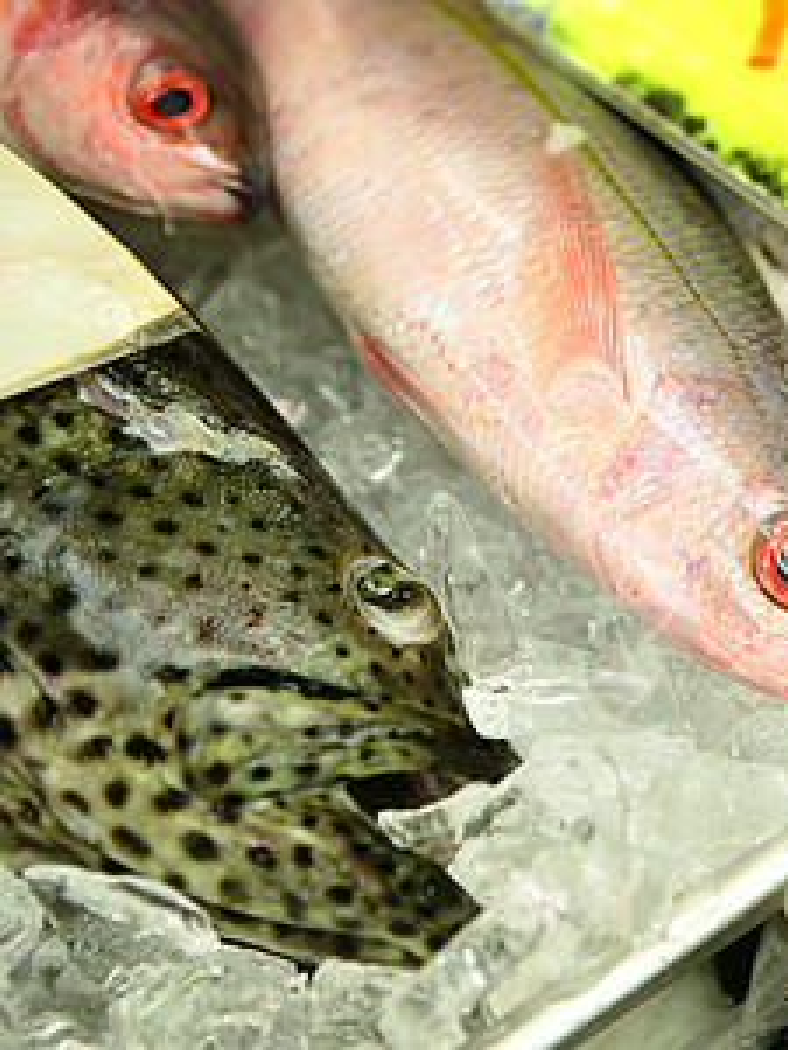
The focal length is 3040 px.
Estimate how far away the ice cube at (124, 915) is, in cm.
53.0
